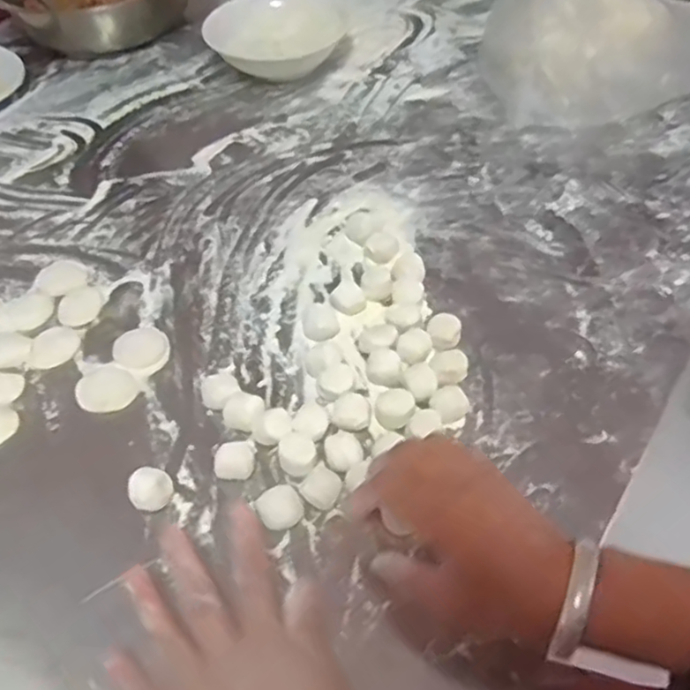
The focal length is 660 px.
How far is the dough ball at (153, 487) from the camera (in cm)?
44.0
